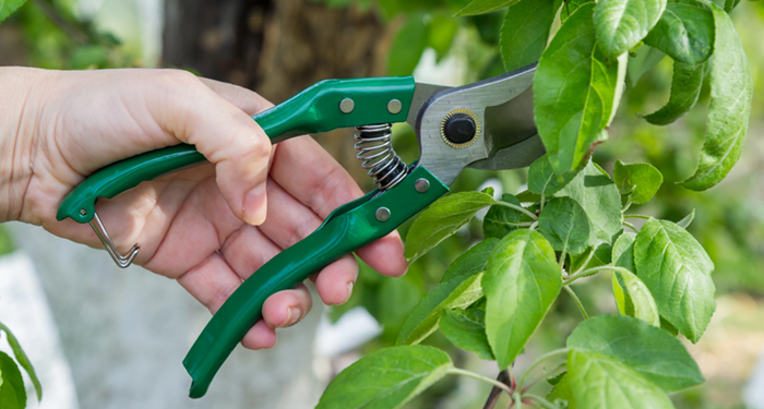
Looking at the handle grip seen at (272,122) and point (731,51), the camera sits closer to point (731,51).
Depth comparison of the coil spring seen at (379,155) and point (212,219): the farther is point (212,219).
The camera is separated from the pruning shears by 293 mm.
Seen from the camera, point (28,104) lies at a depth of 309 mm.
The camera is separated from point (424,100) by 286 mm.
